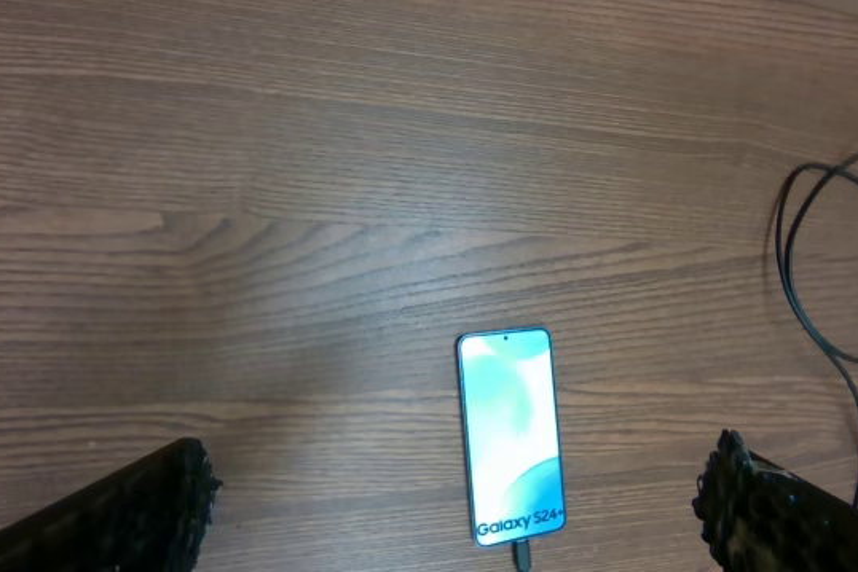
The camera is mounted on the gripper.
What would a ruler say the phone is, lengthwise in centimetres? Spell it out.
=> Sixteen centimetres
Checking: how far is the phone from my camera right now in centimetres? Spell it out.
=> Forty centimetres
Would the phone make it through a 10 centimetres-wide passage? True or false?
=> True
